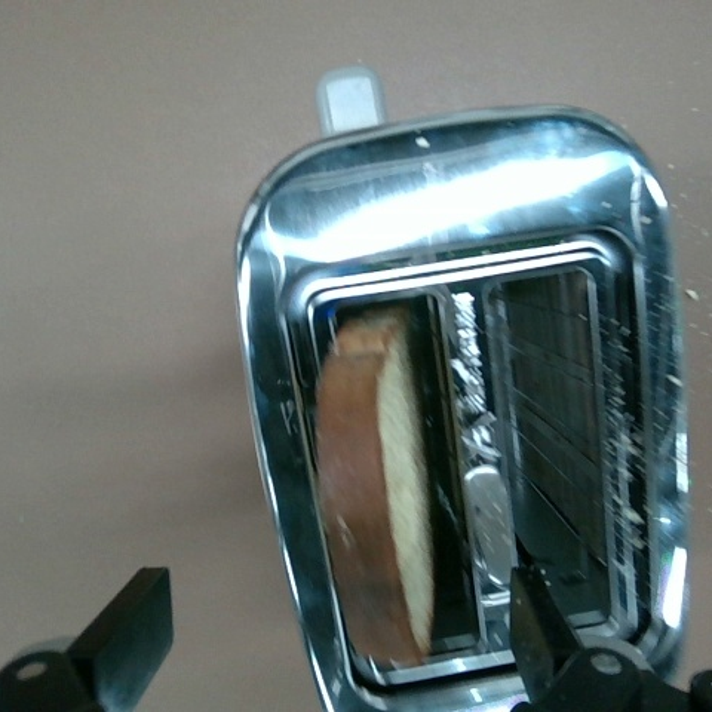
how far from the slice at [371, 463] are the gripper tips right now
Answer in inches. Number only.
1.5
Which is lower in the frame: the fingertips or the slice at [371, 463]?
the fingertips
